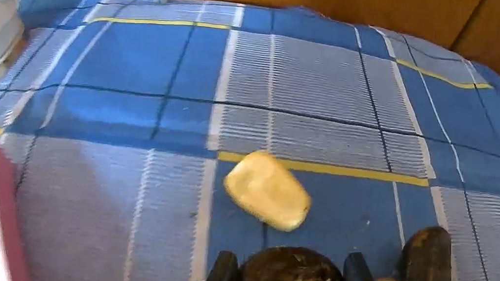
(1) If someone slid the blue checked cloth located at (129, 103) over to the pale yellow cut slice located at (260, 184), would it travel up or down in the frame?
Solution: Down
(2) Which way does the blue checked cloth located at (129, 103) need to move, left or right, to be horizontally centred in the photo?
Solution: Right
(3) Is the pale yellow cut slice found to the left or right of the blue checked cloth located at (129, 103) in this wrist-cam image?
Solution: Right
